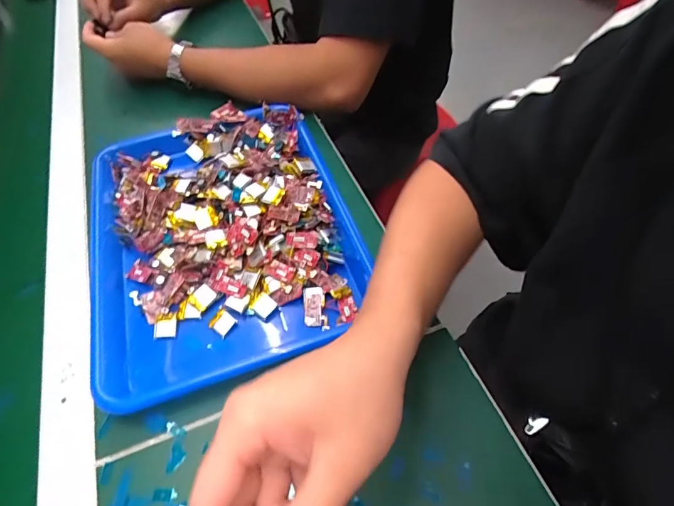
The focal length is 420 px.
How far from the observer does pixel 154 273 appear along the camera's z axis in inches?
15.82

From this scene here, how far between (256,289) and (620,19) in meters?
0.33

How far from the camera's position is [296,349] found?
33.7 centimetres

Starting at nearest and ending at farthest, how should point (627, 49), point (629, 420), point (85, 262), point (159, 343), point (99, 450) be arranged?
point (627, 49), point (629, 420), point (99, 450), point (159, 343), point (85, 262)

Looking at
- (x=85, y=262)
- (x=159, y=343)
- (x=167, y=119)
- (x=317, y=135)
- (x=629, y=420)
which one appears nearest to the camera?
(x=629, y=420)

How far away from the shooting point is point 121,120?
0.58m

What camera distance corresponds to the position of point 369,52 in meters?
0.49

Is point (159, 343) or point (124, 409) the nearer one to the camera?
point (124, 409)

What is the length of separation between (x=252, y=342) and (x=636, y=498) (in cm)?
33.3

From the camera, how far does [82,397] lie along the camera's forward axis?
0.34m

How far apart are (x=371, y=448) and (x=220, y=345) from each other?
0.674 ft

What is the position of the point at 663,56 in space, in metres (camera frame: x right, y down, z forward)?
(0.155, -0.093, 0.197)

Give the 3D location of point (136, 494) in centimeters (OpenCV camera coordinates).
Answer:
(-14.6, 17.5, 30.2)

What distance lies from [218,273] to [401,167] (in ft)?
1.71

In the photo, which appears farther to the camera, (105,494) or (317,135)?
(317,135)

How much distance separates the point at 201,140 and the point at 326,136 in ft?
0.50

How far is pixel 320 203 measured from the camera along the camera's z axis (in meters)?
0.42

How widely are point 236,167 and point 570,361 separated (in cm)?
35.2

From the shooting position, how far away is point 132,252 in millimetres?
427

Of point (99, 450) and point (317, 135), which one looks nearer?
point (99, 450)

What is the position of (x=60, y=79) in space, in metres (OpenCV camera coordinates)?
(-0.419, -0.263, 0.630)

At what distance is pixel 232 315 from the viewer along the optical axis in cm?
37.3

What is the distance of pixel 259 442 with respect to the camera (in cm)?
18.4
